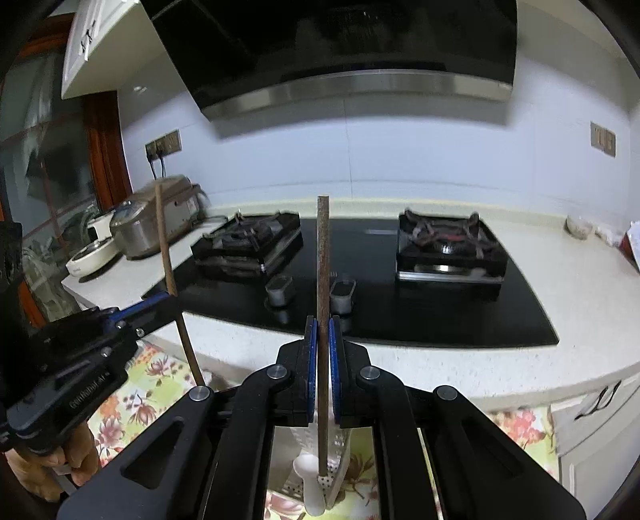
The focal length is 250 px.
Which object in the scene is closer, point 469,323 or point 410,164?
point 469,323

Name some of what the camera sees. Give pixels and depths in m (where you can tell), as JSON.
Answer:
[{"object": "floral cloth", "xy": [135, 388], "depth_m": 0.346}, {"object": "white spoon", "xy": [310, 480]}]

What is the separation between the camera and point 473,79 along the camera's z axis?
1.272 feet

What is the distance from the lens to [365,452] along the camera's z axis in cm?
25.2

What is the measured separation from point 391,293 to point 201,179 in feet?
2.83

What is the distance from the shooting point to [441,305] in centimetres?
34.5

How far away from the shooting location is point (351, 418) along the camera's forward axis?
6.6 cm

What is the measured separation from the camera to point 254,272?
0.49 meters

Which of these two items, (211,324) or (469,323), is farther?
(211,324)

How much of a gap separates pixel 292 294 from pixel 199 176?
0.77 meters

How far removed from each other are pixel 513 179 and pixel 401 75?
460mm

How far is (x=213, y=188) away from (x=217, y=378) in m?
0.78

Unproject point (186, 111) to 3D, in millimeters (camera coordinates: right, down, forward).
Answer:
(-539, -609, 731)

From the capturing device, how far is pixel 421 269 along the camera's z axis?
0.41 meters

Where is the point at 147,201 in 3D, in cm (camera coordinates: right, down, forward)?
(-53.8, -19.4, 60.2)

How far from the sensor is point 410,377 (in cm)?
25.3

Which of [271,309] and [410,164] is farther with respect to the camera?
[410,164]

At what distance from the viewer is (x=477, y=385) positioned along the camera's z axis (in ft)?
0.72
